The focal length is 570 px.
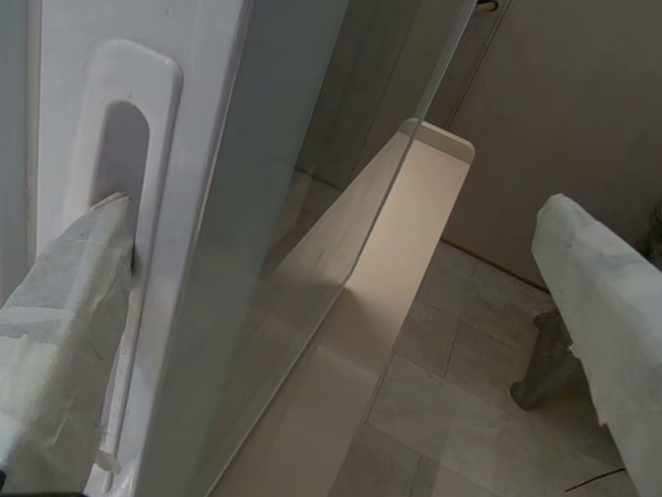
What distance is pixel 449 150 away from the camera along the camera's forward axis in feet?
3.048

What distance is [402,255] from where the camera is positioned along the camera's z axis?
660 millimetres

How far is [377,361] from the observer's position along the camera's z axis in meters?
0.507

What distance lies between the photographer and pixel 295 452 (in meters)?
0.405

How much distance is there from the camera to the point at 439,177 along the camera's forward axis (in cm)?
85.1

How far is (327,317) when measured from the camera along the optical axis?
529 millimetres

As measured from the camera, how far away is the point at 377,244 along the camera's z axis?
659mm

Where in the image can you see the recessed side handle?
[126,126]

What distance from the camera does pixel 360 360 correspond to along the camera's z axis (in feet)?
1.649
